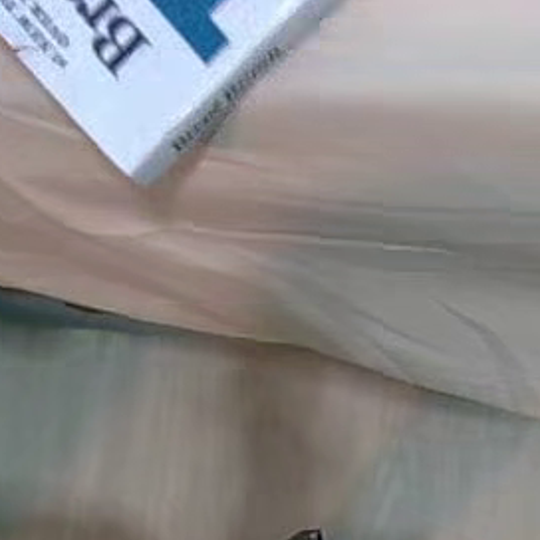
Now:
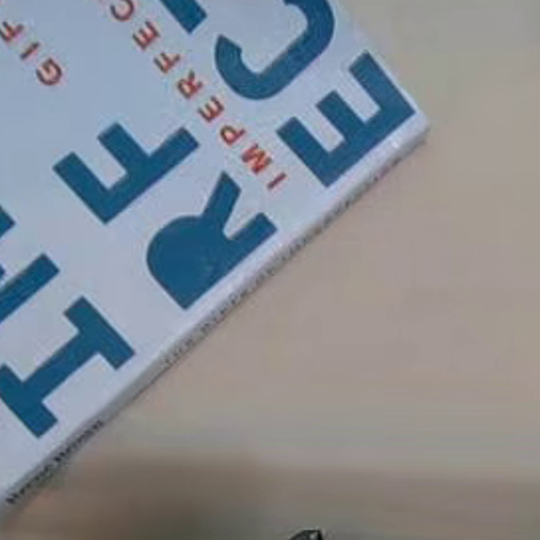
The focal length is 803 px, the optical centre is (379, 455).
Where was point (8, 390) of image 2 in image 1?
[170, 1]
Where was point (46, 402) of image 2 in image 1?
[214, 16]
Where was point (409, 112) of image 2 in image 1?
out of view
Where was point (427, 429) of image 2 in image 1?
out of view
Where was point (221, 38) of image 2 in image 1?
out of view
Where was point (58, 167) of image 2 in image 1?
out of view
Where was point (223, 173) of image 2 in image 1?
out of view
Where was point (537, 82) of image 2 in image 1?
out of view
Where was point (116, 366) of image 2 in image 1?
out of view
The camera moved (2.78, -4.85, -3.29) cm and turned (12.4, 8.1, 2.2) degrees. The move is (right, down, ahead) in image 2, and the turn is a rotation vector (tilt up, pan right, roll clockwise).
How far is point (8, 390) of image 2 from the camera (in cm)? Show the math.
Same point in image 1: (170, 1)
Lens distortion: small
Corrected for the turn = (170, 1) rotated by (-12.4, -8.1, -2.2) degrees = (55, 203)
Disparity in y = 203 − 390 = -187 px
Pixels from centre = 203 − 455 = -252 px
Depth = (focal length × move down − pixels from centre × move ahead) / disparity = (803 × (-4.85) − (-252) × (-3.29)) / (-187) = (-3894.55 − 829.08) / (-187) = -4723.63 / (-187) = 25.3 cm
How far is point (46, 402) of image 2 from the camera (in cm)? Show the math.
Same point in image 1: (214, 16)
Lens distortion: small
Corrected for the turn = (214, 16) rotated by (-12.4, -8.1, -2.2) degrees = (98, 217)
Disparity in y = 217 − 402 = -185 px
Pixels from centre = 217 − 455 = -238 px
Depth = (focal length × move down − pixels from centre × move ahead) / disparity = (803 × (-4.85) − (-238) × (-3.29)) / (-185) = (-3894.55 − 783.02) / (-185) = -4677.57 / (-185) = 25.3 cm
